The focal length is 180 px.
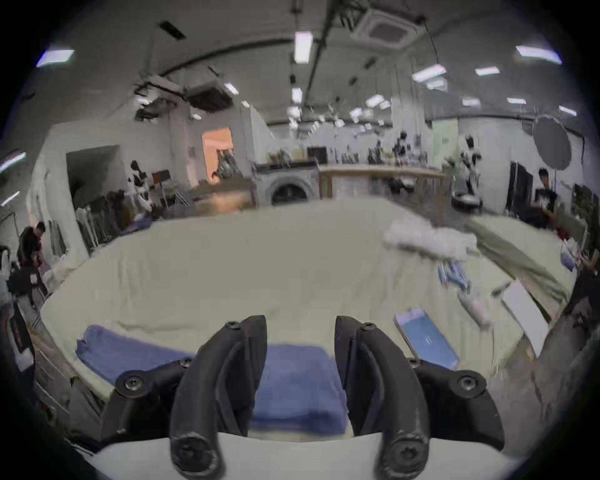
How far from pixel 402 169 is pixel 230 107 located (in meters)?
6.348

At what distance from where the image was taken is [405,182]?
11.987ft

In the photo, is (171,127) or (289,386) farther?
(171,127)

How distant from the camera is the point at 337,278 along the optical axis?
0.456 meters

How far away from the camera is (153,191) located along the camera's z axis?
4.224 metres

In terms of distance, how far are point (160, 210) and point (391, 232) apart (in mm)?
4386

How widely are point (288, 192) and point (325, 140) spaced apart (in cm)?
701.3

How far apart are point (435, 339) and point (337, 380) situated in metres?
0.202

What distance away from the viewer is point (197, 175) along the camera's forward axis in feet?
18.793

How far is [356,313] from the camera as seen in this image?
1.126 ft

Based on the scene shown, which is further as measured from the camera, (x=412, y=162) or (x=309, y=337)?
(x=412, y=162)

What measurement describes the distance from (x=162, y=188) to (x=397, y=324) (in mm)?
6214

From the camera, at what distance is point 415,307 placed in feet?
1.057

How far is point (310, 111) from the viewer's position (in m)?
6.598

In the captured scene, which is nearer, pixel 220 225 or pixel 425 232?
pixel 425 232

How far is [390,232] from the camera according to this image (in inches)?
24.60

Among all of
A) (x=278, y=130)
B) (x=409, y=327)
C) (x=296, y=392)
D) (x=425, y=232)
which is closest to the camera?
(x=296, y=392)

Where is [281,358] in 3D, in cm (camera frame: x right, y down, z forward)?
(-3.2, 21.0, 26.9)

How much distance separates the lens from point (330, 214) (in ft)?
2.998

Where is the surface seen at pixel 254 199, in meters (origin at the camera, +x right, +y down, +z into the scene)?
(-0.508, -0.452, 1.913)

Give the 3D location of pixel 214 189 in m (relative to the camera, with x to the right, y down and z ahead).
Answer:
(-0.873, -0.520, 1.644)

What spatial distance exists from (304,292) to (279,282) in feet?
0.250

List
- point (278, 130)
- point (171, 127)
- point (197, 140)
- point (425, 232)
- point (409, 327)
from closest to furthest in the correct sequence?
point (409, 327)
point (425, 232)
point (171, 127)
point (197, 140)
point (278, 130)
